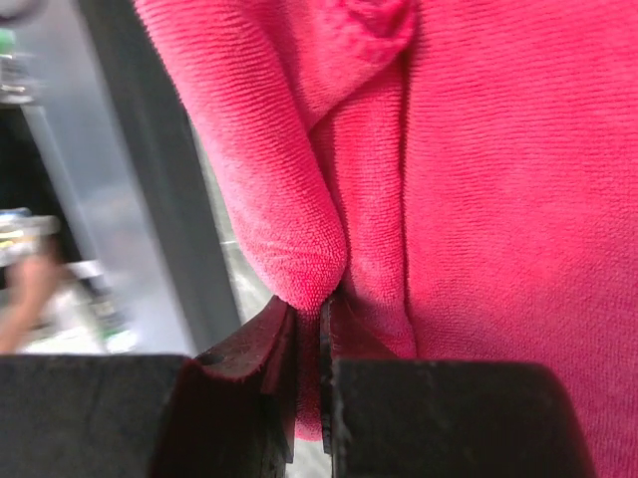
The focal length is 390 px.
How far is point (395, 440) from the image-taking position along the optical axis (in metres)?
0.03

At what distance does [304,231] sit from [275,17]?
0.05 meters

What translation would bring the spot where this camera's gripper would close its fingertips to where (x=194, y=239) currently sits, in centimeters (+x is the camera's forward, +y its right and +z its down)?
(11.8, -8.5, -1.7)

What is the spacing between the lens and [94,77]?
11.79 inches

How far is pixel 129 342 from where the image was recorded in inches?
26.25

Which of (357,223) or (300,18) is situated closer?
(300,18)

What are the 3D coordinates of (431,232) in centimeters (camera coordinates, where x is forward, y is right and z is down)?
(10.8, 2.9, -0.1)

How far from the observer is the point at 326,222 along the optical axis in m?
0.11

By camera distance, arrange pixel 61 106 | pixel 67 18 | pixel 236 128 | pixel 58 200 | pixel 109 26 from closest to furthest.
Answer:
pixel 236 128, pixel 109 26, pixel 67 18, pixel 61 106, pixel 58 200

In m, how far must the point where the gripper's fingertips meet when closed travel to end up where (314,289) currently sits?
0.04

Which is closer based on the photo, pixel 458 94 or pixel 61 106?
pixel 458 94

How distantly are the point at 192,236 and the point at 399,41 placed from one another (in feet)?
0.70

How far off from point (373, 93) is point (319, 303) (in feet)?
0.19

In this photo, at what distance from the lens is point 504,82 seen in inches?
3.25

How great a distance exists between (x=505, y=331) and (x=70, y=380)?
102 millimetres

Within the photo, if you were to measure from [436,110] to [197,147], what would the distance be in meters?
0.16

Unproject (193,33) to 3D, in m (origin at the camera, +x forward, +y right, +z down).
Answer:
(0.084, -0.029, -0.044)

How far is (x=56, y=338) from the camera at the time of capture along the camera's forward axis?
82.5 centimetres

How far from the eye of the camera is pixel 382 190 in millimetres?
108

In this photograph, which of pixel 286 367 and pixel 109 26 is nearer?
pixel 286 367

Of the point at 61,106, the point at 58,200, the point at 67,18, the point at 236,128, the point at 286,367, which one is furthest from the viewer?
the point at 58,200

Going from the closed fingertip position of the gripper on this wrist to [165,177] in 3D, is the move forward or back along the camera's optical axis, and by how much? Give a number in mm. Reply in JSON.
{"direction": "forward", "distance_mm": 112}

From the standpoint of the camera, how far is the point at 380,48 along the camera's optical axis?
0.08m

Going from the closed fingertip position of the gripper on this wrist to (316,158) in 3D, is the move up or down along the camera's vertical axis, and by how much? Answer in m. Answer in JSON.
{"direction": "up", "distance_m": 0.040}

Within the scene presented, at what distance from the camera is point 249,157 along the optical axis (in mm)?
97

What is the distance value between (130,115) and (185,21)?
0.22 meters

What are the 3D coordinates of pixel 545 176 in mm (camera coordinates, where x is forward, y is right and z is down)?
(85, 48, -13)
